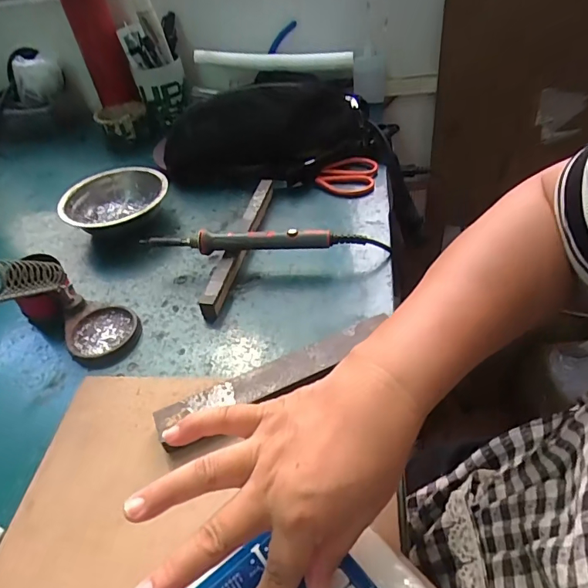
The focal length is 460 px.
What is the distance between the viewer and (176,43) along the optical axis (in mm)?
704

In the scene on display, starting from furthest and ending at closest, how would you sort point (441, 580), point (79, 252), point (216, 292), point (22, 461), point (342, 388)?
1. point (79, 252)
2. point (216, 292)
3. point (22, 461)
4. point (441, 580)
5. point (342, 388)

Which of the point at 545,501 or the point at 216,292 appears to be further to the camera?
the point at 216,292

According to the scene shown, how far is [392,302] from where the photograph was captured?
16.96 inches

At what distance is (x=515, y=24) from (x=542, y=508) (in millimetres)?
554

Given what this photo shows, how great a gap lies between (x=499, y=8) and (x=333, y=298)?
1.291 ft

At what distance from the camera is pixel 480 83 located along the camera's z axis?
648mm

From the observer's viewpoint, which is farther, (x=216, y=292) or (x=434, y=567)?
(x=216, y=292)

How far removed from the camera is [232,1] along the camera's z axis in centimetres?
64.5

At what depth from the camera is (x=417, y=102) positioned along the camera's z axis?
0.688 meters

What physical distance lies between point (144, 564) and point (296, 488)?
14.1cm

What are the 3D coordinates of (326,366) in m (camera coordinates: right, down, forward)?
(0.026, 0.058, 0.363)

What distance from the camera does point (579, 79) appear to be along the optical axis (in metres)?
0.619

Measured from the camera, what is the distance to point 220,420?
0.260 m

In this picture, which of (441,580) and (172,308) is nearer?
(441,580)

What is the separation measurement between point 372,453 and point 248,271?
0.289 meters

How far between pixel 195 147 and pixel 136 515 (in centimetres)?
47.1

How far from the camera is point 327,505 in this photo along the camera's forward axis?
0.220 m

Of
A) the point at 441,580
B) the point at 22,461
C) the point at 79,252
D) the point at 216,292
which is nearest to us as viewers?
the point at 441,580

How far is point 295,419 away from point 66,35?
733mm

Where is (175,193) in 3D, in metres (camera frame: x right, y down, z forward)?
(-0.154, -0.131, 0.594)

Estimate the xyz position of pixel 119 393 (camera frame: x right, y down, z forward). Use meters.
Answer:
(-0.147, 0.084, 0.387)

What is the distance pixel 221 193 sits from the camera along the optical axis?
1.932ft
